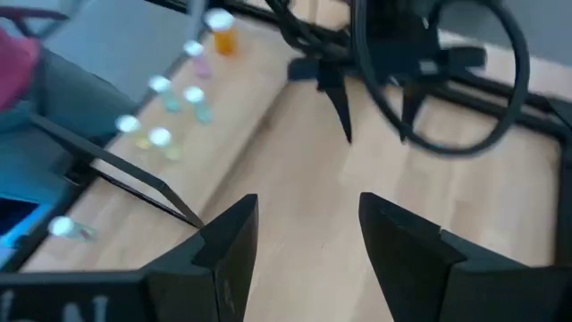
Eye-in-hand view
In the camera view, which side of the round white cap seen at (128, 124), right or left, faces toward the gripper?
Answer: Right
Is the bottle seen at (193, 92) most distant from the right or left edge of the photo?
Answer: Right
